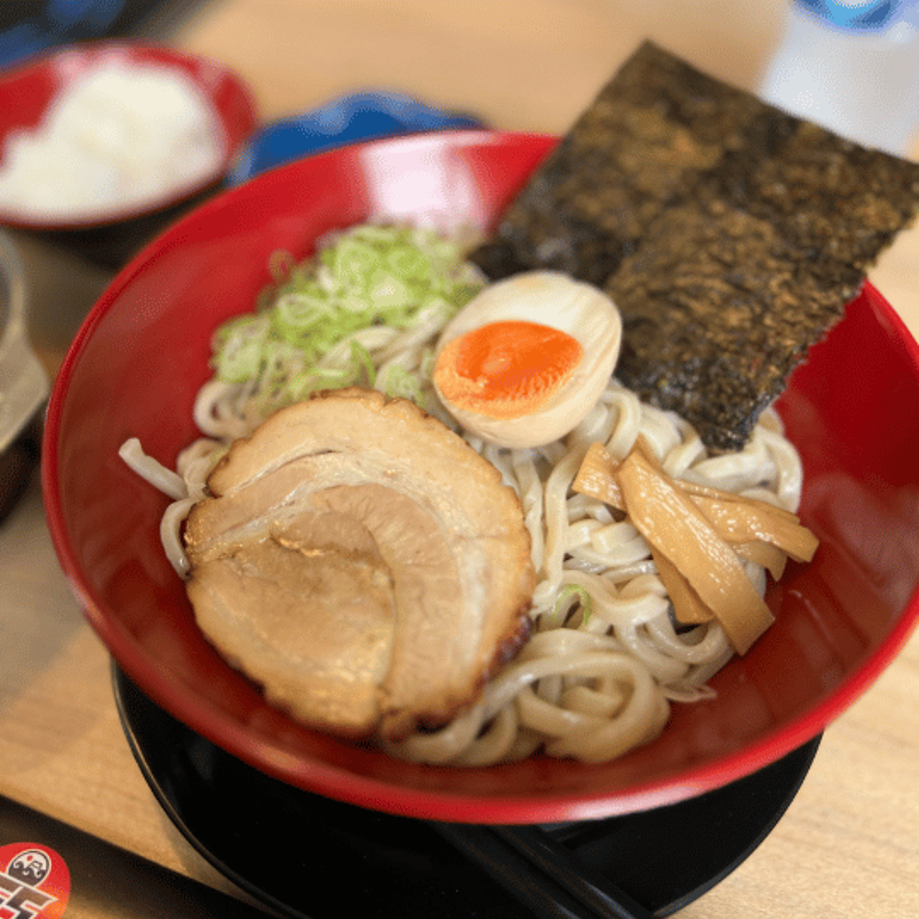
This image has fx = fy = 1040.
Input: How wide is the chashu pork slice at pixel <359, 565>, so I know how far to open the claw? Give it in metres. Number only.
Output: 0.078
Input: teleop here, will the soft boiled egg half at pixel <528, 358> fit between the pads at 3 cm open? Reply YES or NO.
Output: NO.
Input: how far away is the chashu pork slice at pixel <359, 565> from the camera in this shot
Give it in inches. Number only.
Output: 9.3
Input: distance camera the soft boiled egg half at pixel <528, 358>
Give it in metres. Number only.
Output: 0.274
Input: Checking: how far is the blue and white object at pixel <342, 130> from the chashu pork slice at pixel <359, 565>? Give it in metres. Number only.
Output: 0.218
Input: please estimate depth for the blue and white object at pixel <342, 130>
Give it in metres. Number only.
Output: 0.393
